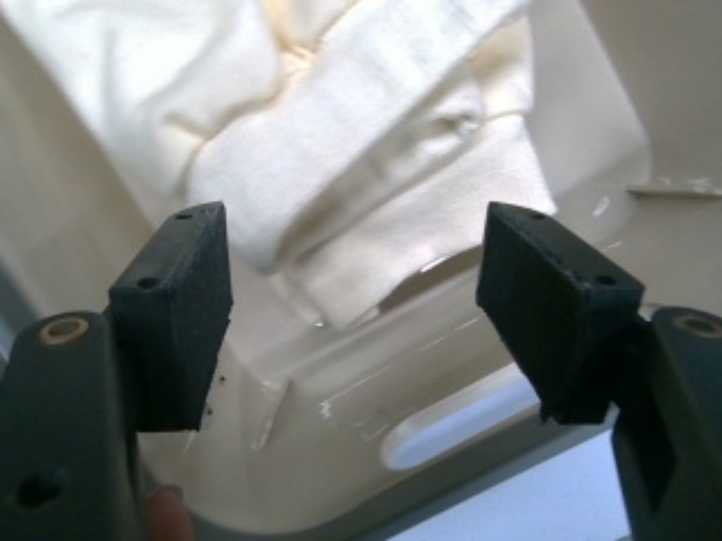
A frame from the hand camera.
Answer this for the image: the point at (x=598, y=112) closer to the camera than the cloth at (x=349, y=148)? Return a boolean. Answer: False
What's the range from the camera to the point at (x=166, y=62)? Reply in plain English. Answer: The point at (x=166, y=62) sits 11.6 centimeters from the camera.
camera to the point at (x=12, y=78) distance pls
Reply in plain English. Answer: The point at (x=12, y=78) has a depth from the camera of 14.9 centimeters.
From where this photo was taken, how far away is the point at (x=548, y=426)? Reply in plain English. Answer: The depth of the point at (x=548, y=426) is 11.6 centimeters.
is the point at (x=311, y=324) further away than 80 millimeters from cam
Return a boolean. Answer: True
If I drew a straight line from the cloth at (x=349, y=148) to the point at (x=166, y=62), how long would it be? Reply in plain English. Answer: The vector from the cloth at (x=349, y=148) to the point at (x=166, y=62) has a length of 4.9 centimeters.
